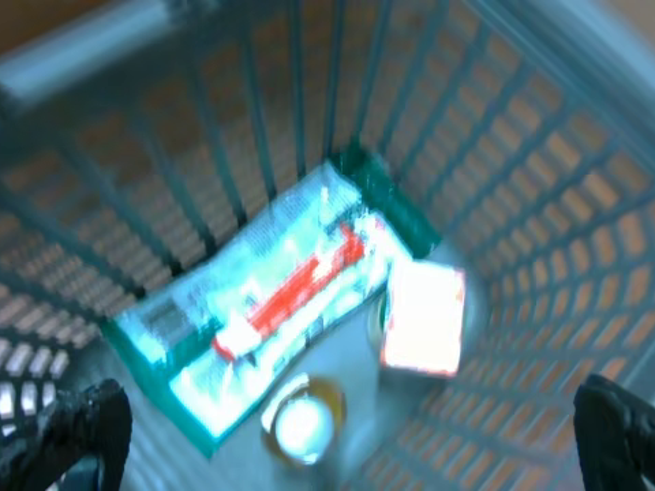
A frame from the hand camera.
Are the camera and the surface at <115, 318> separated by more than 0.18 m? yep
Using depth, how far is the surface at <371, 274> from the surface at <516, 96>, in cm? It's about 20.0 cm.
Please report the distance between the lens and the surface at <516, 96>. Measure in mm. The surface at <516, 96> sits about 281 mm away.
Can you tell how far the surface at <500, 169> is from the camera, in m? Roughly 0.330 m.
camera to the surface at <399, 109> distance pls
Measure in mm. I'd say 377 mm.
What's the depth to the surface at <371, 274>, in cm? About 41.3 cm.
